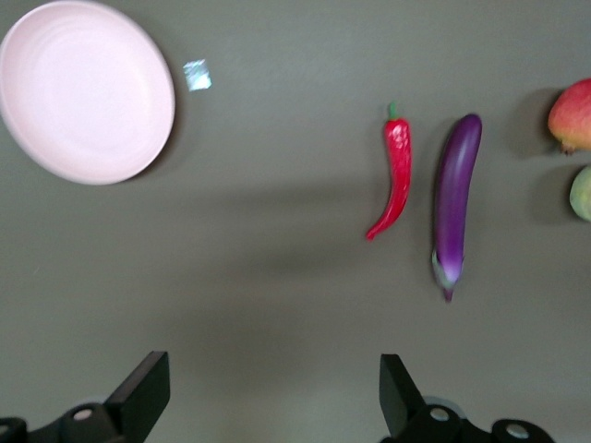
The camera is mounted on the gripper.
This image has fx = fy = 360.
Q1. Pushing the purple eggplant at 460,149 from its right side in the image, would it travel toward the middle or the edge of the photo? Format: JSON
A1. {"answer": "the middle"}

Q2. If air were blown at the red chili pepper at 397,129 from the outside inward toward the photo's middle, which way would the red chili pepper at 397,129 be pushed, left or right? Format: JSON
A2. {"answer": "left"}

